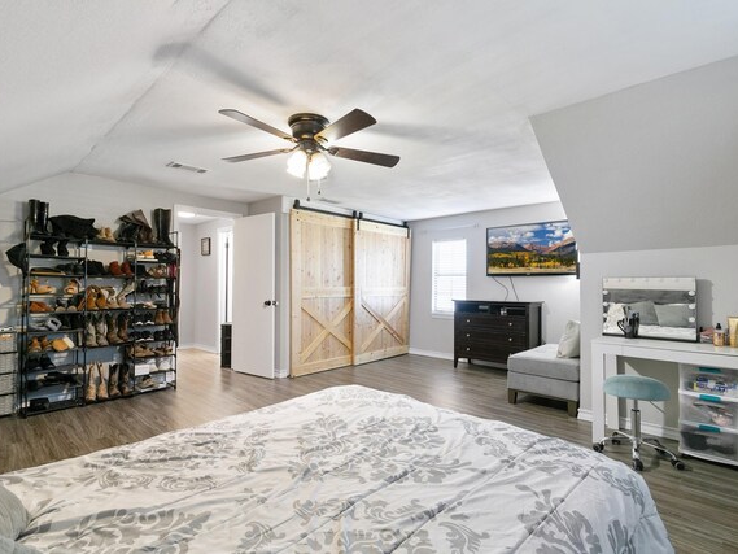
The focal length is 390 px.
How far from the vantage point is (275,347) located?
5338mm

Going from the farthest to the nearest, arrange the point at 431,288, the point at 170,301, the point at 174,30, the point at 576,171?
the point at 431,288
the point at 170,301
the point at 576,171
the point at 174,30

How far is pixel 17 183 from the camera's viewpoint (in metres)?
3.48

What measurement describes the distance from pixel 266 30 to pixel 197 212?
3.92 meters

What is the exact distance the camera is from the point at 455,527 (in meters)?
1.09

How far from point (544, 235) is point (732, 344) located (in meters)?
2.95

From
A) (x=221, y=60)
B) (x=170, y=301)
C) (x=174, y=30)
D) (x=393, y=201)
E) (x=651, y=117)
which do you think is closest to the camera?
(x=174, y=30)

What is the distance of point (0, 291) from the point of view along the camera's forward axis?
368 cm

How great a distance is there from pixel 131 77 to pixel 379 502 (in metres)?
2.35

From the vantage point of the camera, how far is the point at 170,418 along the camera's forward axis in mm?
3654

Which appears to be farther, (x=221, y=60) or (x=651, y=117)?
(x=651, y=117)

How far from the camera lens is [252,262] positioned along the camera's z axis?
5.41m

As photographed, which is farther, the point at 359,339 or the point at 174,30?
the point at 359,339

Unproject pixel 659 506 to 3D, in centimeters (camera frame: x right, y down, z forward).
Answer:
(171, 136, 232)

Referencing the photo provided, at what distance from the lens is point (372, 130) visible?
302cm

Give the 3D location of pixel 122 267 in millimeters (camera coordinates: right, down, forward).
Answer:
(-2829, -104, 4341)

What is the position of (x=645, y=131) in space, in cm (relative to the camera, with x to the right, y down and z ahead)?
(188, -99, 267)

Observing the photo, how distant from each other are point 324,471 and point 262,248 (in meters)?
4.23

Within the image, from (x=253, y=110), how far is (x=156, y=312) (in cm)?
315

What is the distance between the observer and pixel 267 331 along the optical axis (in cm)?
519

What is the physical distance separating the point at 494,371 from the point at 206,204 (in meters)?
4.86

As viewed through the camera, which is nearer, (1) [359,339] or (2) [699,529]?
(2) [699,529]

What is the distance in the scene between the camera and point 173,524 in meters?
1.07
